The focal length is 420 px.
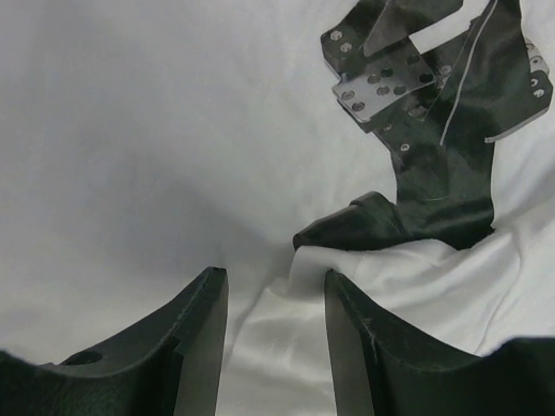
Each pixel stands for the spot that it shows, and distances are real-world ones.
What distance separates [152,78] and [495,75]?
0.111 metres

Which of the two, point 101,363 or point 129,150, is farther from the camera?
point 129,150

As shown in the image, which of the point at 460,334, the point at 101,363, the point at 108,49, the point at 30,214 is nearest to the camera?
the point at 101,363

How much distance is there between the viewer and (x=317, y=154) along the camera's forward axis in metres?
0.146

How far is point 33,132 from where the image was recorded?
135mm

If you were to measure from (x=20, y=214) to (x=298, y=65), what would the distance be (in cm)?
10.8

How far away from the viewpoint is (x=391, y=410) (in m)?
0.060

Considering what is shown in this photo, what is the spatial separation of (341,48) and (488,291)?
0.362ft

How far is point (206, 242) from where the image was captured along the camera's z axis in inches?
6.19

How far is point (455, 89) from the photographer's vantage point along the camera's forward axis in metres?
0.140

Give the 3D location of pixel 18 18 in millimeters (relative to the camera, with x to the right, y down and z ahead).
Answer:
(-74, -54, 122)

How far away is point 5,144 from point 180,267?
0.071 meters

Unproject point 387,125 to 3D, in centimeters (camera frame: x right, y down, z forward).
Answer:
(3.7, -2.8, 14.3)

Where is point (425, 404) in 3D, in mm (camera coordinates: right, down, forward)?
(18, 24, 50)

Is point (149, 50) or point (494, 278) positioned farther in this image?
point (494, 278)

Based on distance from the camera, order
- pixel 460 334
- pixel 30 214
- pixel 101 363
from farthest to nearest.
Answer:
pixel 460 334, pixel 30 214, pixel 101 363

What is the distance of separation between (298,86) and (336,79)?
12 mm

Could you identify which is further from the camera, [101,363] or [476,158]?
[476,158]

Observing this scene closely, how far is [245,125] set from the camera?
0.140 m

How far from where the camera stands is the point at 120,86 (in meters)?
0.132

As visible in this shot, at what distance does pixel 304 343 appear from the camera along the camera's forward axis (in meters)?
0.179

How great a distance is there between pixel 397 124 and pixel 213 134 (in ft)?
0.204

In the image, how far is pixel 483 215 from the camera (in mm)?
160
